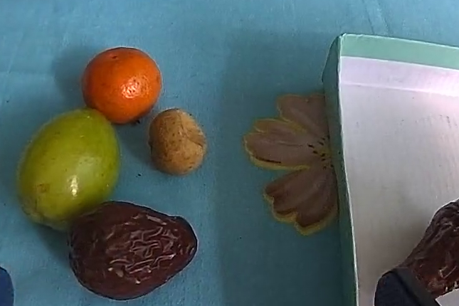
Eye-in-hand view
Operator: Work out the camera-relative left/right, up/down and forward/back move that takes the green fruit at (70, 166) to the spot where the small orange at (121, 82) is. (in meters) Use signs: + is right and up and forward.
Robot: 0.014, 0.033, 0.028
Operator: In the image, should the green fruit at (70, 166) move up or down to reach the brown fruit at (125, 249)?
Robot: down
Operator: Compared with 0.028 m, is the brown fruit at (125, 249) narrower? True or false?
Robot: False.
